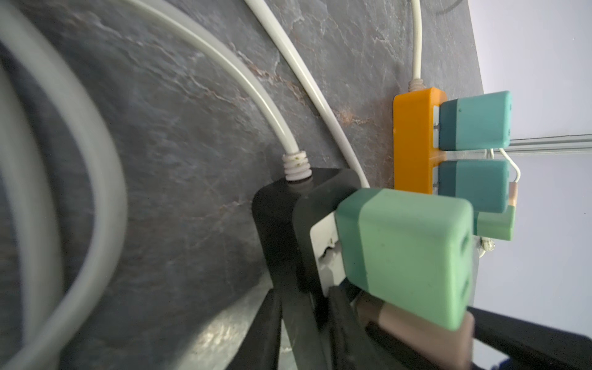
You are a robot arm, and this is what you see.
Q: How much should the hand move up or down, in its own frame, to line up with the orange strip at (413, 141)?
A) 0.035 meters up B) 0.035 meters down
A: A
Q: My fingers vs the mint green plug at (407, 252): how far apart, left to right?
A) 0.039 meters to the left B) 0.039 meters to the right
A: B
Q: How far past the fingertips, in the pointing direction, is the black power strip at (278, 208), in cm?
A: 1.1 centimeters
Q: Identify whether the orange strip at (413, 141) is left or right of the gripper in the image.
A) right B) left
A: A
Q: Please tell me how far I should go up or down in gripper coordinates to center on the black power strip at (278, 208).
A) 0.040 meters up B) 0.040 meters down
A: A
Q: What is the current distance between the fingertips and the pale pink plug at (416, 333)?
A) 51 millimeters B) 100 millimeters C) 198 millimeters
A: A
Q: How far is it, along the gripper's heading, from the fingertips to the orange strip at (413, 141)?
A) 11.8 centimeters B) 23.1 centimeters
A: A
